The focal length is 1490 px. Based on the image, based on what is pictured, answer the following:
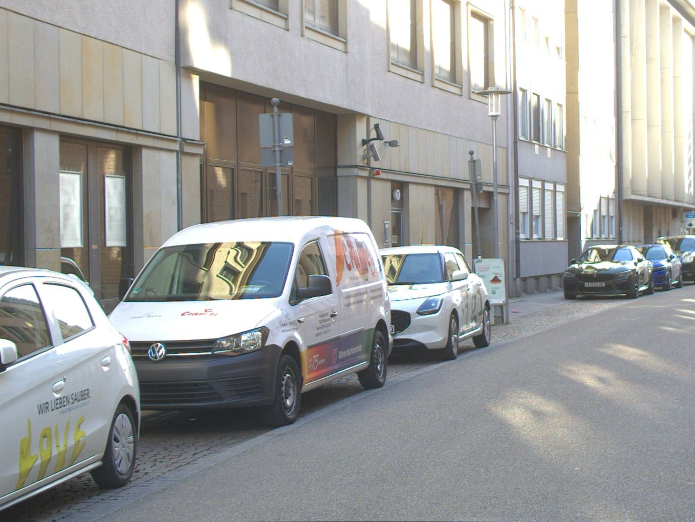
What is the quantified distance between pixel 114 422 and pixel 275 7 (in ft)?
46.0

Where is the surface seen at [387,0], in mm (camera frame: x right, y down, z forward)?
(775, -4975, 28585)

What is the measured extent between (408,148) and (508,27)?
29.5 ft

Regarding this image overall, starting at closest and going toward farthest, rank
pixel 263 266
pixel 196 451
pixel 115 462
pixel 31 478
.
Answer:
pixel 31 478 → pixel 115 462 → pixel 196 451 → pixel 263 266

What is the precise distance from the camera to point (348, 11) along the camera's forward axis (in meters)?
26.8

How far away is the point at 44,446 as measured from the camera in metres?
8.24

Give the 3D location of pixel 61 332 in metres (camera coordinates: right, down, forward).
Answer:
(-1.68, 0.42, 8.77)

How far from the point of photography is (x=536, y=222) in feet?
134

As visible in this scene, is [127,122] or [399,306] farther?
[127,122]

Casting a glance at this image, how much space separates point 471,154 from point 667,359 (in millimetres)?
16394

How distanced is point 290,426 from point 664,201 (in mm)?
52854

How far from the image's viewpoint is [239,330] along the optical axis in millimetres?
12181

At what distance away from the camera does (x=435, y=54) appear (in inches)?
1246

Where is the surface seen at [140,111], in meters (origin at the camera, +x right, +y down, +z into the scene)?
(-2.54, -1.82, 18.28)

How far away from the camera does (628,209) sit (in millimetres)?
53744

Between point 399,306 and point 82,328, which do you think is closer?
point 82,328

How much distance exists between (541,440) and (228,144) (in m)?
11.9

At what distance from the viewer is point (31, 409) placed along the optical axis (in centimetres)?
804

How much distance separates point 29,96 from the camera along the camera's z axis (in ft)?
50.6

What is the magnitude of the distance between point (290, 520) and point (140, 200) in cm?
1066

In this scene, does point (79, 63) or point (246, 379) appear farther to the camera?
point (79, 63)

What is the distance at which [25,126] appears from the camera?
15443 millimetres

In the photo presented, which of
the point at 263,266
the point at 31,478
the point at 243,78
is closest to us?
the point at 31,478
